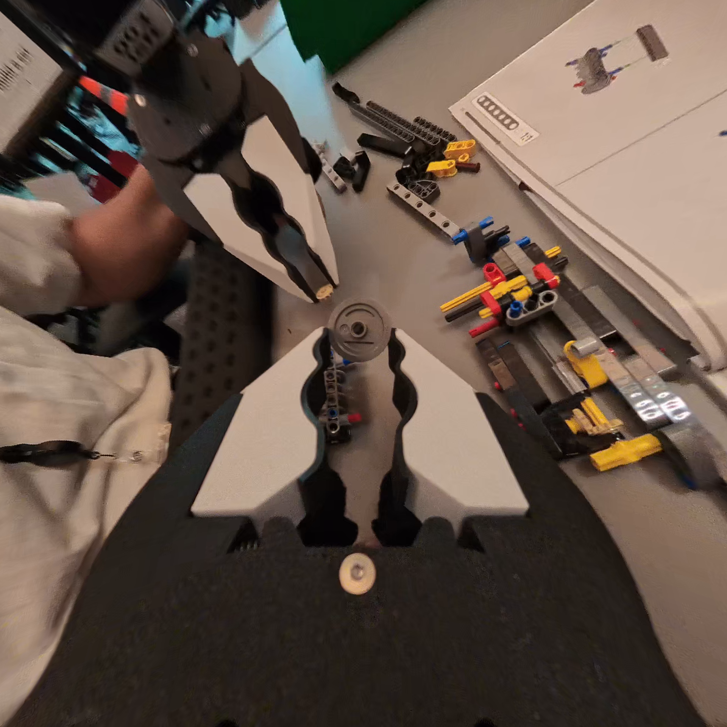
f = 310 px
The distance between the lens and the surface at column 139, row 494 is 6.6cm.
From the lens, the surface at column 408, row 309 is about 20.9cm away.
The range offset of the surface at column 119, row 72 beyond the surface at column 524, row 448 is 9.2cm.
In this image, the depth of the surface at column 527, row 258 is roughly 17.3cm.
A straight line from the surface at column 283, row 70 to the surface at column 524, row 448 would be 59.2cm long.
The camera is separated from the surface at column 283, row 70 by 43.8cm.
